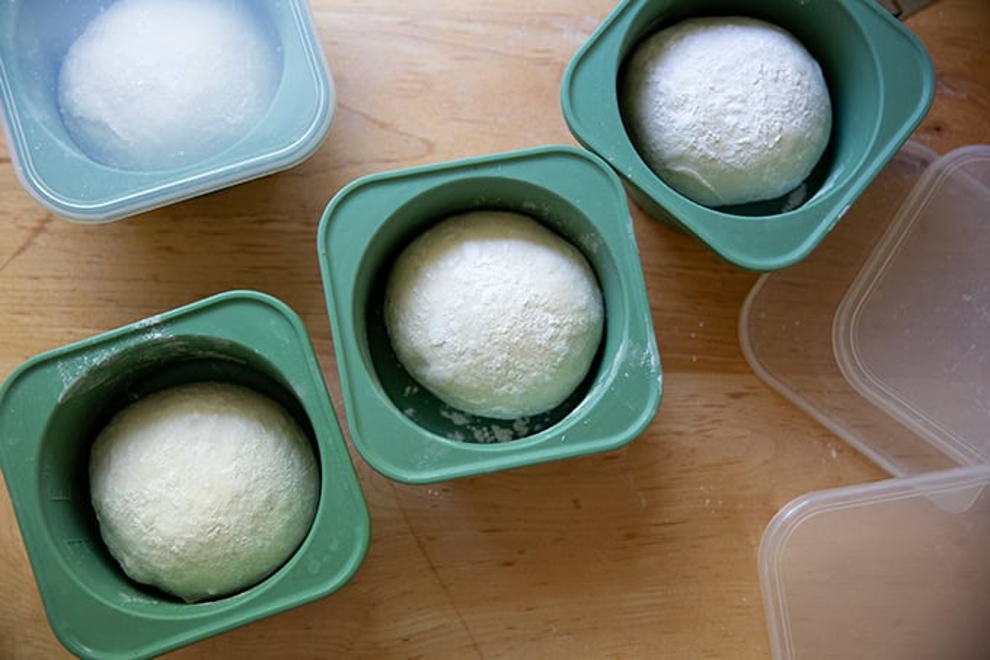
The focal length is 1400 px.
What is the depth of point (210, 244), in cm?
65.6
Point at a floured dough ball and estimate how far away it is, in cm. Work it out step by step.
Location: (203, 488)
Opposite edges: (92, 500), (319, 477)
Apparent size = sqrt((319 - 92)^2 + (500 - 477)^2) = 228 px
Physical size ≈ 9.8 cm
Depth = focal length * physical size / apparent size = 1400 * 9.8 / 228 = 60.2 cm
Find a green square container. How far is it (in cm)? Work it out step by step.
Location: (415, 411)
Opposite edges: (334, 335), (645, 289)
Apparent size = sqrt((645 - 334)^2 + (335 - 289)^2) = 314 px
Physical size ≈ 13.3 cm
Depth = focal length * physical size / apparent size = 1400 * 13.3 / 314 = 59.3 cm
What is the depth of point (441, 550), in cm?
64.9
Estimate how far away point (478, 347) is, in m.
0.605
